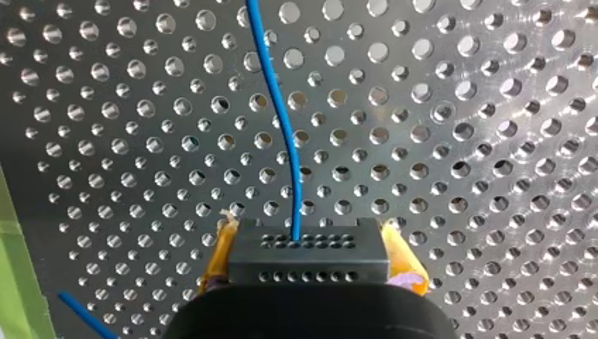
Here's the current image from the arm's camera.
Does the spot at 425,213 sit beyond the 30cm mark from the camera?
No.
Tell me the depth offset from the spot at 349,249 to the spot at 203,235. (in centimetres) A rough figure will do.
About 14cm.
So how far away from us is the spot at 430,274 in this picture? (in centimetres) A rough figure will do.
About 24cm.
What is the distance between the camera and the spot at 65,136? (in centimetres) A rough figure will do.
About 24cm.
Could you estimate how far the spot at 124,322 is from the camera? (in centimetres) A rough figure will do.
About 29cm.
Has the spot at 71,295 got more than 20cm of space between it and the camera?
Yes.
